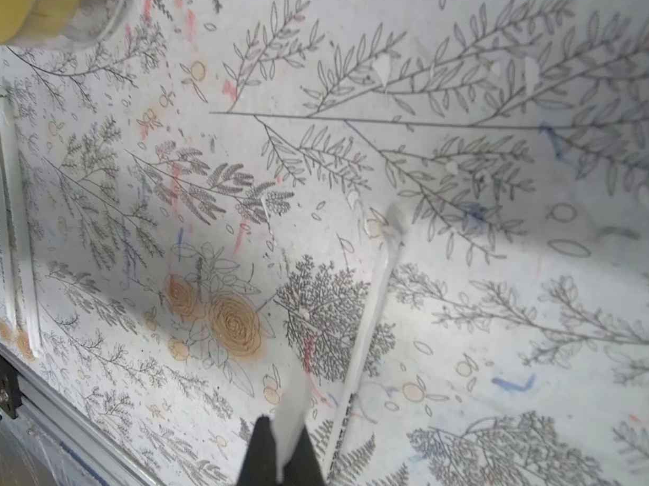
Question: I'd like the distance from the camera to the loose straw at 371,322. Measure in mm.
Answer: 153 millimetres

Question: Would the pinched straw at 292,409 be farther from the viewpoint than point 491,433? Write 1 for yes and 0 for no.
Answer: 0

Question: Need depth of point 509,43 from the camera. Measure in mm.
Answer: 117 millimetres

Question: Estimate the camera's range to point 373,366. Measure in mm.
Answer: 171 millimetres

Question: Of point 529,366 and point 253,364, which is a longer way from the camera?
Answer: point 253,364

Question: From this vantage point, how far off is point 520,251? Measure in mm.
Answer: 134 millimetres

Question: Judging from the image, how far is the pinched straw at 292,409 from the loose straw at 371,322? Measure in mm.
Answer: 65 millimetres

